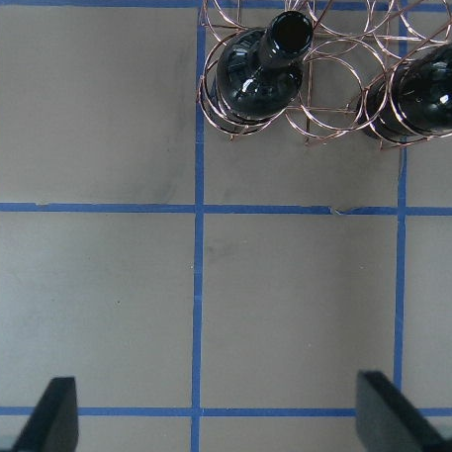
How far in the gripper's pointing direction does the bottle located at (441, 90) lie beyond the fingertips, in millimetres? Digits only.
223

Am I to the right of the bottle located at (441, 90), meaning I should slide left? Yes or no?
no

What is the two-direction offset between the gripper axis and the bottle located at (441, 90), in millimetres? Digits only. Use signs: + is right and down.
(201, -139)

